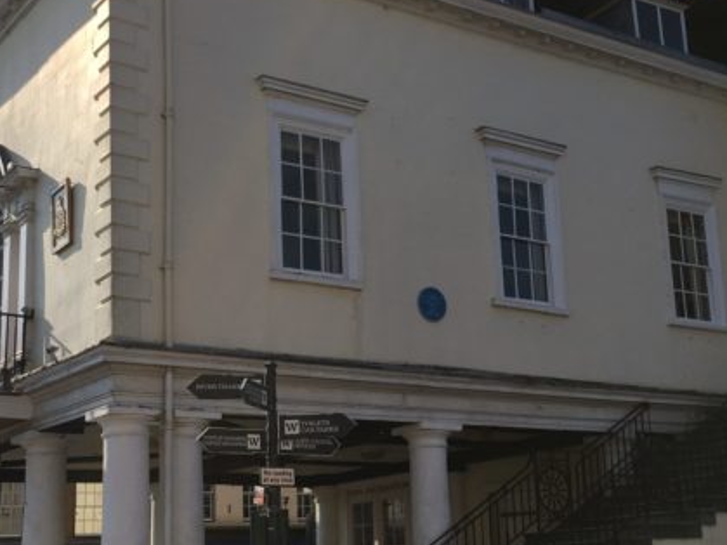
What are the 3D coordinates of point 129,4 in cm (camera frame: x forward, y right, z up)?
(1428, -276, 316)

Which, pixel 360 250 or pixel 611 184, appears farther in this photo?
pixel 611 184

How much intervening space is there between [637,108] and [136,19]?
8562mm

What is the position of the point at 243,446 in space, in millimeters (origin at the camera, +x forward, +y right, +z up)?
(9701, -974, -1421)

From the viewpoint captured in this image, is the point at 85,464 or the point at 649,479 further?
the point at 85,464

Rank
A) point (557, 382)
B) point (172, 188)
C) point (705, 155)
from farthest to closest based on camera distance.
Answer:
1. point (705, 155)
2. point (557, 382)
3. point (172, 188)

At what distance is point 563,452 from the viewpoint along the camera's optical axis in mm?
18703

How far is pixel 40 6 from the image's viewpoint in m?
16.5

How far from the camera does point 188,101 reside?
14443 millimetres

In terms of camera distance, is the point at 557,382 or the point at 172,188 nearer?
the point at 172,188

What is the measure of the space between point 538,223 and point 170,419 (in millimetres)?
6724

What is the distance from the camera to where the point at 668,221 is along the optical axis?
19.1m

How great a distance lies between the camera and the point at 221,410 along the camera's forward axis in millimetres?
13855

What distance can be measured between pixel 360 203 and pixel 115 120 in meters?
3.40

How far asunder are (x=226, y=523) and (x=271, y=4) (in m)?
26.1

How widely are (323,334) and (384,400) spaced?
115 centimetres

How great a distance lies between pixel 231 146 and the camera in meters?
14.6

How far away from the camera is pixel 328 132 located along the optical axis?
15610 millimetres

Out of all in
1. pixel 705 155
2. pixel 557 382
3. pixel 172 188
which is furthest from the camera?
pixel 705 155

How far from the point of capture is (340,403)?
47.9 feet

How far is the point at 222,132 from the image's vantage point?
14631mm

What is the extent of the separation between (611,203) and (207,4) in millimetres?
6998

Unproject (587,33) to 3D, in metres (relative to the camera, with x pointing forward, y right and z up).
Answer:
(18.38, 3.45, 3.67)
